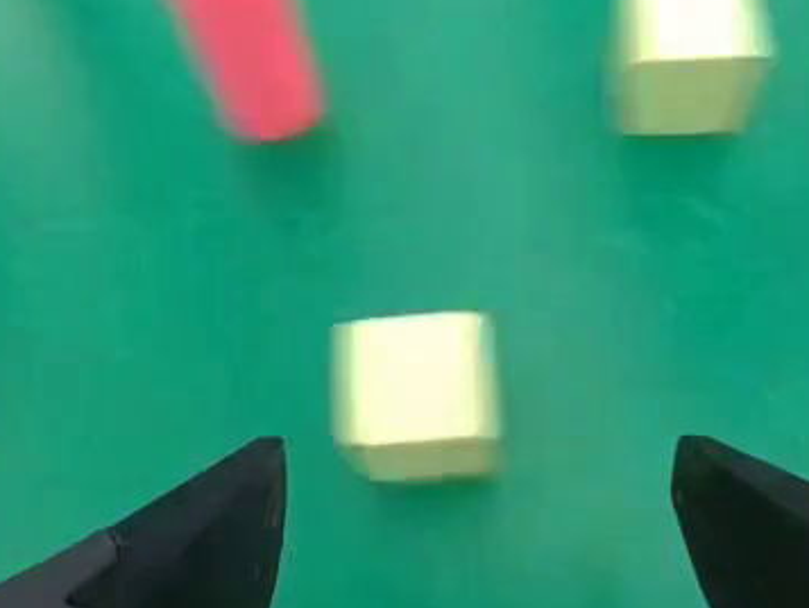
Best lateral move for the gripper to clear the cube seen at (694, 44): left.
best vertical move in the frame to get closer to the cube seen at (694, 44): up
